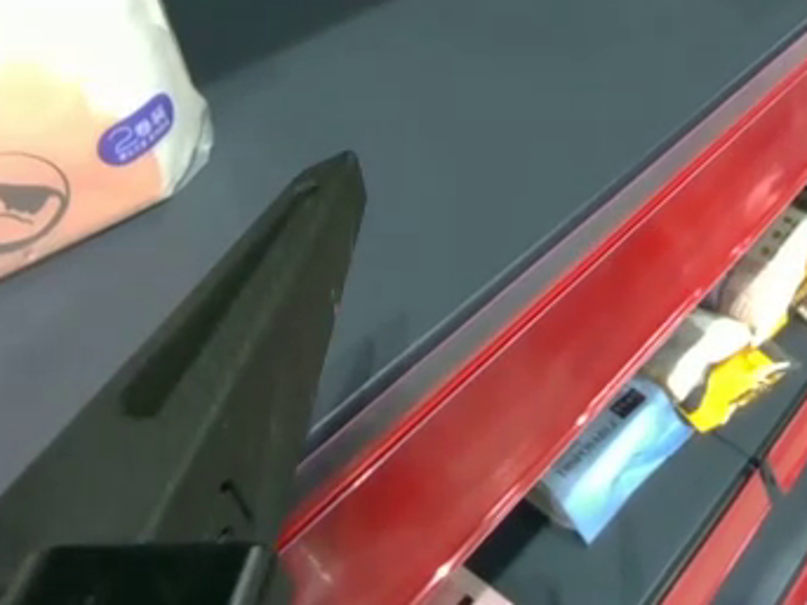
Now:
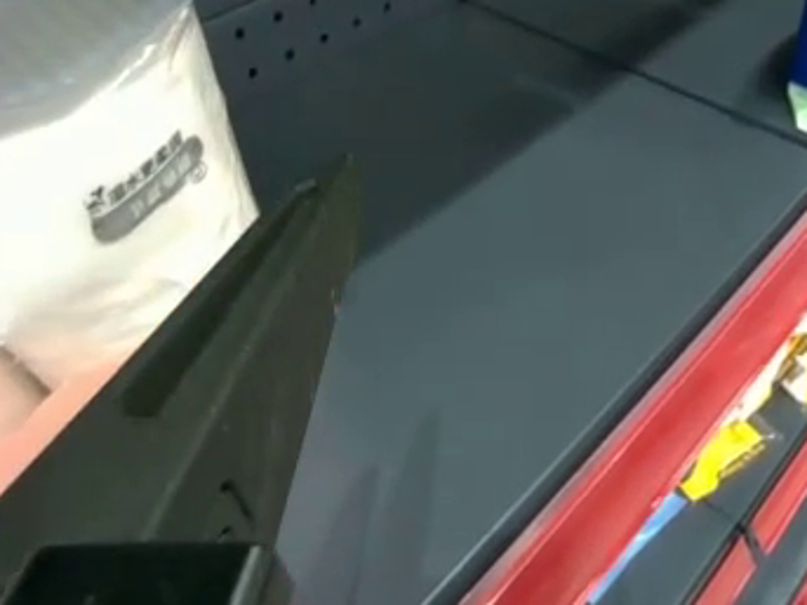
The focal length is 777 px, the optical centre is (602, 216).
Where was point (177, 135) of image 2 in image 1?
out of view
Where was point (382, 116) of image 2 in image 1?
out of view
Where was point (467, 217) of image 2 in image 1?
[432, 7]
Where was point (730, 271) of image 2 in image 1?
[763, 52]
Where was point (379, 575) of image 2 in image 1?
hidden
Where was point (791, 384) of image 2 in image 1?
out of view
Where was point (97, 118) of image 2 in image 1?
out of view
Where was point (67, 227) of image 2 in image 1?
out of view
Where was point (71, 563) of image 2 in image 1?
on the gripper
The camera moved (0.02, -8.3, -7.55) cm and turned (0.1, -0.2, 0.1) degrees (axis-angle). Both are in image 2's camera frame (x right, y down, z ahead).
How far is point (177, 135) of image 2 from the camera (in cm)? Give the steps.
In image 1: out of view, so can't triangulate
Estimated depth ≈ 21.3 cm
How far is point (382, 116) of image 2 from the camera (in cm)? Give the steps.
In image 1: out of view, so can't triangulate
Estimated depth ≈ 45.0 cm
